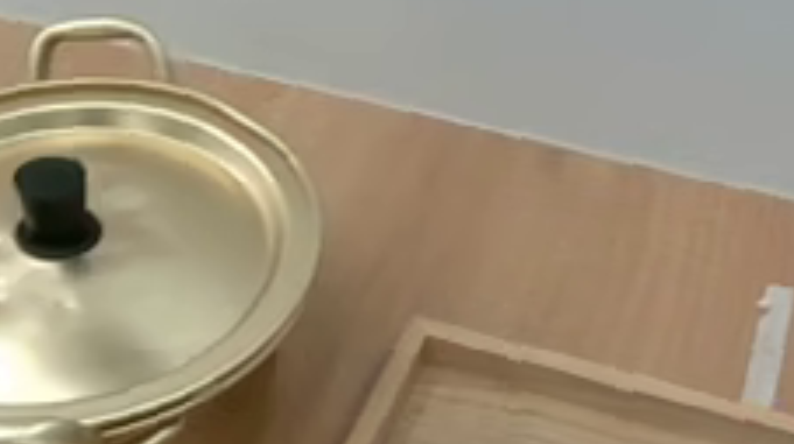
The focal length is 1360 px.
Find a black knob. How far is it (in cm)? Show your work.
Location: (57, 225)
Edge pixels: (57, 159), (57, 256)
Size in the image = 256 − 159 = 97 px
Real size ≈ 3.1 cm
Distance from the camera = focal length × real size ÷ size in the image = 1360 × 3.1 ÷ 97 = 43.5 cm
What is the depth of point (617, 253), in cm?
56.8
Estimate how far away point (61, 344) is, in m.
0.411
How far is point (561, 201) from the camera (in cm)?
59.0
